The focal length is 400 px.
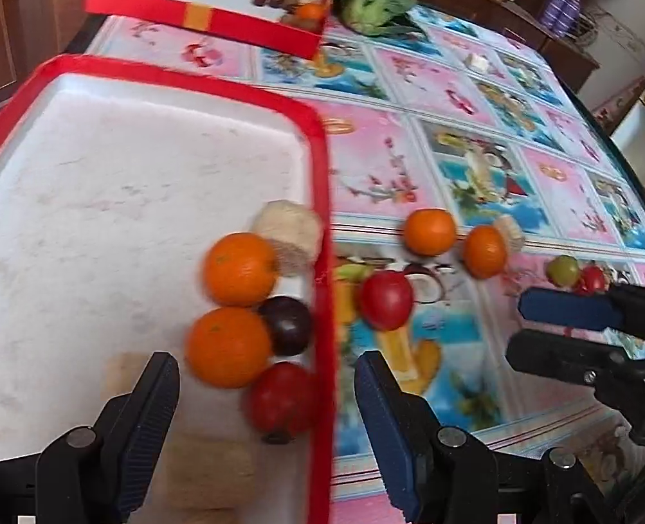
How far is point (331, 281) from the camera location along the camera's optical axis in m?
0.192

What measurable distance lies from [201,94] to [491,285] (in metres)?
0.247

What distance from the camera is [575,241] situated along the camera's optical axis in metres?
0.344

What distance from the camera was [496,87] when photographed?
0.502m

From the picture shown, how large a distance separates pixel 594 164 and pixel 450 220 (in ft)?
1.406

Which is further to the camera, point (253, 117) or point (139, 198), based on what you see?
point (253, 117)

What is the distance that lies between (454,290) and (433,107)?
0.736ft

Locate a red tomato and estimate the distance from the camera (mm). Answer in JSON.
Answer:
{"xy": [283, 400], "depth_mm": 152}

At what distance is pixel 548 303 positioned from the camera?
7.12 inches

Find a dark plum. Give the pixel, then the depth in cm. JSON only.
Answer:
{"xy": [286, 326], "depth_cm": 17.6}

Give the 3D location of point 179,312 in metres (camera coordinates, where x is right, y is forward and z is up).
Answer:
(-0.068, 0.179, -0.024)

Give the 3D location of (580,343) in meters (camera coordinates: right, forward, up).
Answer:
(0.106, 0.134, -0.033)

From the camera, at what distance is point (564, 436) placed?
214 mm

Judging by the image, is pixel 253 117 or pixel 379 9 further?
pixel 379 9

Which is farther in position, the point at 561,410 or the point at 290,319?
the point at 561,410

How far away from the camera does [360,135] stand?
0.314 meters

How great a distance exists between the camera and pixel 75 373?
14.3cm

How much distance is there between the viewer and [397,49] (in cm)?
45.4

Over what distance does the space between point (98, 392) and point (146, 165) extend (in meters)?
0.139
